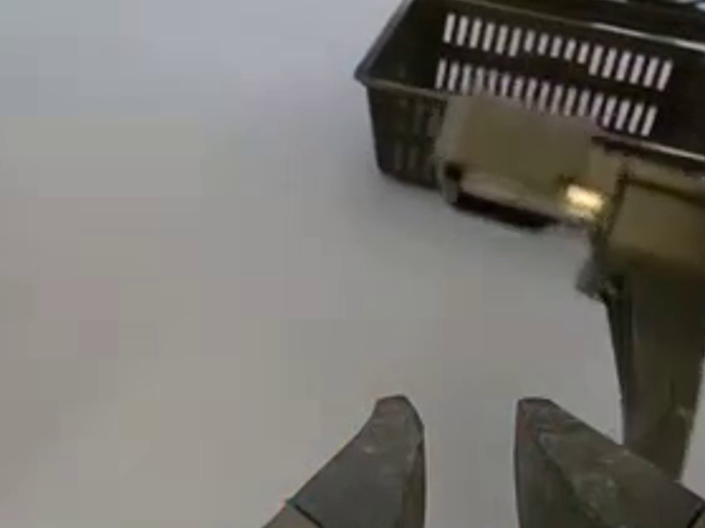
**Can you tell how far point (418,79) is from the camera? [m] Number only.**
0.421

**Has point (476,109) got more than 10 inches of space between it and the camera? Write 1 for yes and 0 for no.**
0

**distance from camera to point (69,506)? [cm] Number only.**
23.4

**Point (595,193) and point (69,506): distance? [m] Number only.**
0.169

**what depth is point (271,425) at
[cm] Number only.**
26.3

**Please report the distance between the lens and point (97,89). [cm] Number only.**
41.2

